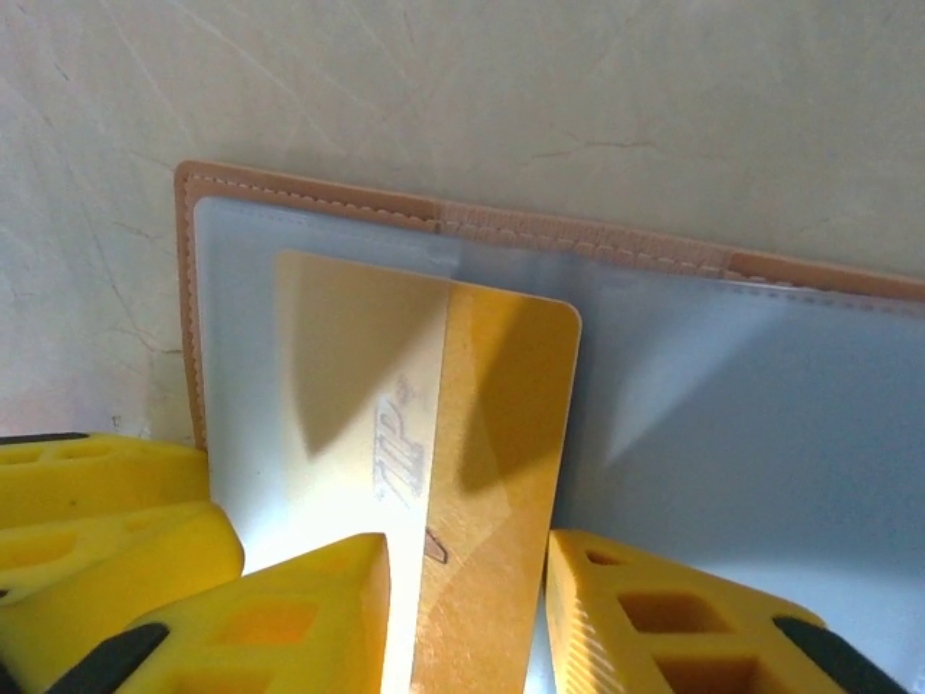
Compared with the fingertips, the card holder at pixel <318, 195> sits off to the side by 27 mm left.
To line the gripper up with the card holder at pixel <318, 195> in its own frame, it must move 52 mm up.
To point straight at the gold card at pixel <434, 376>, the robot's hand shifts in its camera picture up.
